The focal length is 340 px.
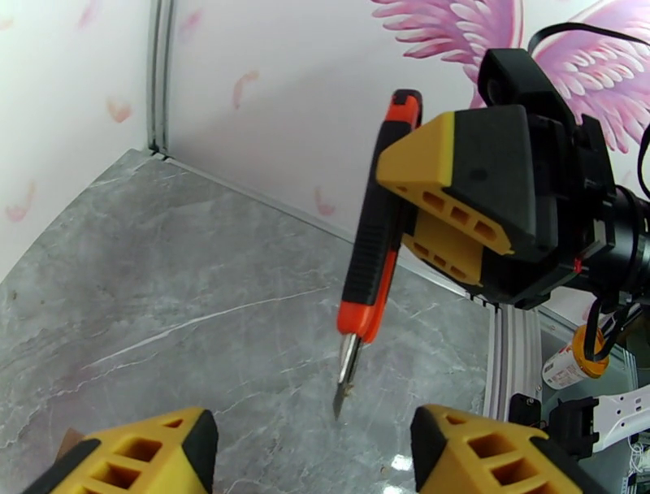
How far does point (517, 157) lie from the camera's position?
0.345 feet

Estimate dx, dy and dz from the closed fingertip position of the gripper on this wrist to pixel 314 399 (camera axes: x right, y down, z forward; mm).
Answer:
(-5, 115, 274)

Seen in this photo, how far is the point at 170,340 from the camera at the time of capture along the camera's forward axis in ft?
1.185

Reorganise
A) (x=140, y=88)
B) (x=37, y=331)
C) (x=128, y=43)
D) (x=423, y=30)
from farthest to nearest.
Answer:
(x=140, y=88) > (x=128, y=43) > (x=423, y=30) > (x=37, y=331)

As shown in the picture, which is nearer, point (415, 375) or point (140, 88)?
point (415, 375)

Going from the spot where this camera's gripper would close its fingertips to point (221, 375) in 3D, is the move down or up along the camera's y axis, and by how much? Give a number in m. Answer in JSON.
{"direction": "down", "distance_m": 0.086}

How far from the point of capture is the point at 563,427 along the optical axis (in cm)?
28.1

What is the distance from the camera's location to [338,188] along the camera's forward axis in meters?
0.559

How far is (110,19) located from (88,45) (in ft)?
0.166

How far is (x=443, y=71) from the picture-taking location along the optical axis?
0.379 meters

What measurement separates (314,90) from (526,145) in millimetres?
411

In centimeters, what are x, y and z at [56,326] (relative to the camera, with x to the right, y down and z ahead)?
(-32.4, 8.9, 31.9)

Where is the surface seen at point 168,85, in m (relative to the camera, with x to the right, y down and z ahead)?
(-0.263, -0.298, 0.505)

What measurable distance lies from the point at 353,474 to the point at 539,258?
0.320 metres

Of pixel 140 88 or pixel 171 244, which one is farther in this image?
pixel 140 88

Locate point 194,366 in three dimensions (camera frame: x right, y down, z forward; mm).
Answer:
(-138, 126, 352)

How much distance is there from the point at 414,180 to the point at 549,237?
0.181 feet

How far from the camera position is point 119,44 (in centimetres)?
36.8

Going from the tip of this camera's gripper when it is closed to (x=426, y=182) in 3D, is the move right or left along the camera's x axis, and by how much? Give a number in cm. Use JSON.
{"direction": "right", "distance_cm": 3.6}

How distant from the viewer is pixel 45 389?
268 millimetres

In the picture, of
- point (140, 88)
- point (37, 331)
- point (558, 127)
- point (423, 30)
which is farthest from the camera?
point (140, 88)

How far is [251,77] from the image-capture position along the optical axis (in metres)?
0.468

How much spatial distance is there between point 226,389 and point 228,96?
1.430 feet

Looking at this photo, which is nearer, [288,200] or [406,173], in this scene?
[406,173]

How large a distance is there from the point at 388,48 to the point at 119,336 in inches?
19.44

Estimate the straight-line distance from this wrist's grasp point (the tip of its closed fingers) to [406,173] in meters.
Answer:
0.092

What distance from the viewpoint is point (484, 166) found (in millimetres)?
108
